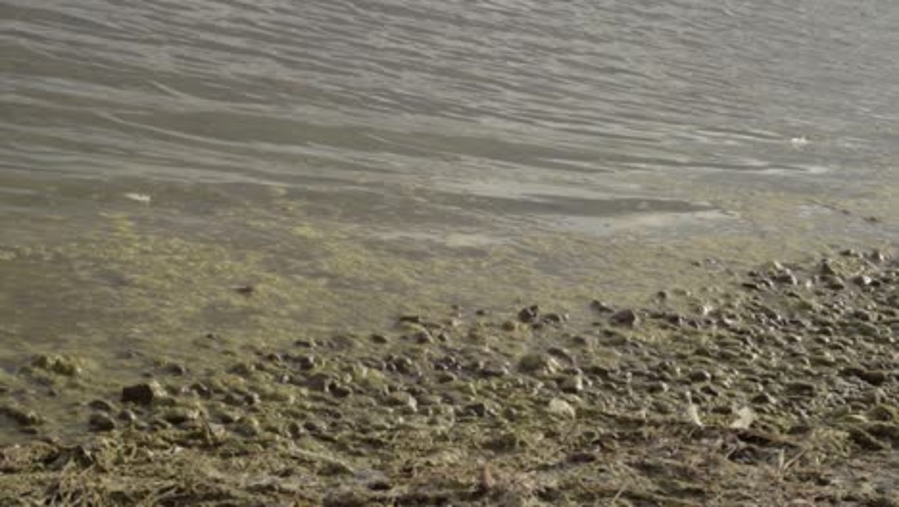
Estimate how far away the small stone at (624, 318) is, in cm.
547.3
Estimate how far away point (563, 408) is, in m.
4.398
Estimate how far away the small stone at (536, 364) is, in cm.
479.3
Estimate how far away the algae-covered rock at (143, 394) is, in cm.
403.5
